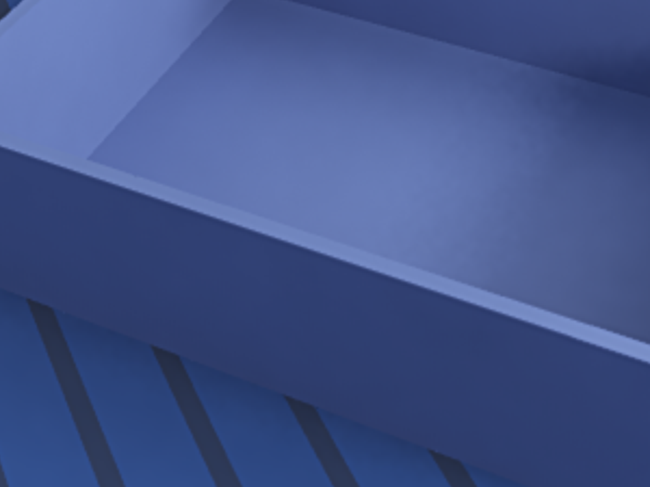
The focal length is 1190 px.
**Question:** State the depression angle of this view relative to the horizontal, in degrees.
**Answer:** about 48 degrees

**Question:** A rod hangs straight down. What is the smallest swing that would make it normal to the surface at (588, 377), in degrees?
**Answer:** about 90 degrees

